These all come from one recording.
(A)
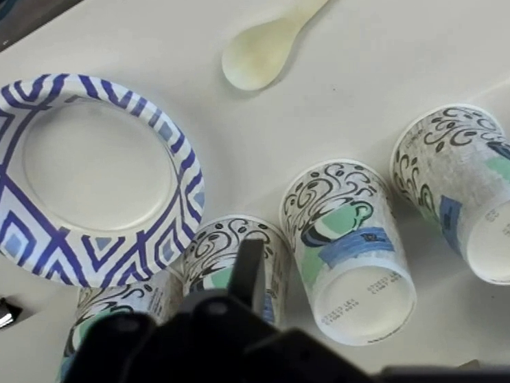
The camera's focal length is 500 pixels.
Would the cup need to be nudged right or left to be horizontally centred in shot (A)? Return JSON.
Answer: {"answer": "left"}
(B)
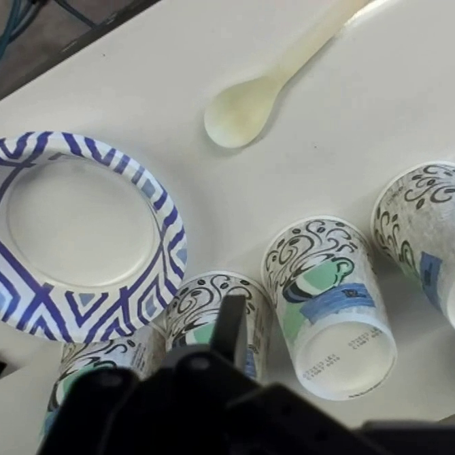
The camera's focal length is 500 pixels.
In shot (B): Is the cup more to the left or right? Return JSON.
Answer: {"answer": "right"}
